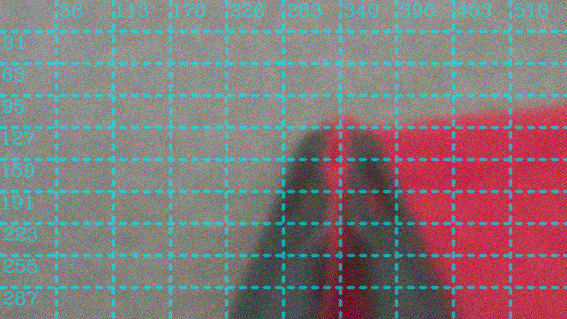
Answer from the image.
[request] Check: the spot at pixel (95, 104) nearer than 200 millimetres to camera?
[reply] yes
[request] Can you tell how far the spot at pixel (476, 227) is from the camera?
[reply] 91 millimetres
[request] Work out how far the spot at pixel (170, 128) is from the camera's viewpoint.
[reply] 108 millimetres
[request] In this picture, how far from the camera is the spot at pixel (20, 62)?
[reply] 118 millimetres
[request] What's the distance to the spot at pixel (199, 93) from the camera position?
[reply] 110 millimetres
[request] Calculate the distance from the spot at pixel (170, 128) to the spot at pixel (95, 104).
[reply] 18 millimetres
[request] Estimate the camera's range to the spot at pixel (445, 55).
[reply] 104 millimetres
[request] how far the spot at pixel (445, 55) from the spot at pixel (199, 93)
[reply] 54 millimetres
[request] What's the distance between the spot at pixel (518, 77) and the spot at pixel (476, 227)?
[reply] 34 millimetres
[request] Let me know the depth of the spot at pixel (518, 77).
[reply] 101 millimetres
